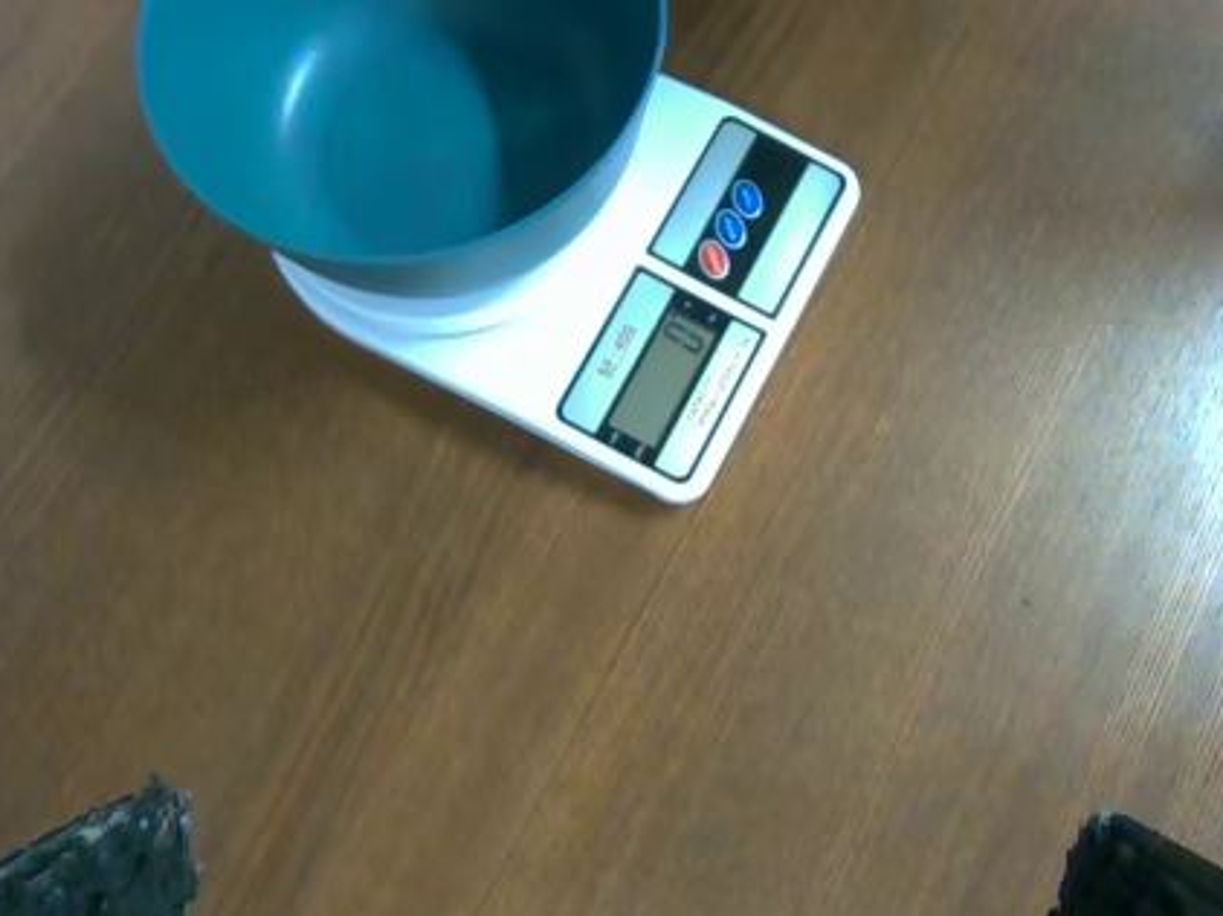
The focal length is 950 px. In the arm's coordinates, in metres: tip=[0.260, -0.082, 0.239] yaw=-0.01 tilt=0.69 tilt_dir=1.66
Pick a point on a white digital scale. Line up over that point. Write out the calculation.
White digital scale: pixel (618, 349)
Going straight down, the gripper lands at: (694, 776)
Error right in the picture: about -0.029 m
Error up in the picture: about 0.156 m
Picture right, in the arm's axes = (cos(yaw), sin(yaw)) = (cos(-0.01), sin(-0.01)) = (1.000, -0.010)
Picture up, in the arm's axes = (-sin(yaw), cos(yaw)) = (0.010, 1.000)
Move = error right * picture right + error up * picture up = -0.029 * (1.000, -0.010) + 0.156 * (0.010, 1.000) = (-0.027, 0.156) m
New position = tip + move = (0.260, -0.082) + (-0.027, 0.156) = (0.233, 0.074) m
Distance to move = sqrt((-0.027)^2 + 0.156^2) = 0.158 m
Lined up before the move (within 0.02 m)? 0.158 >= 0.02, so no
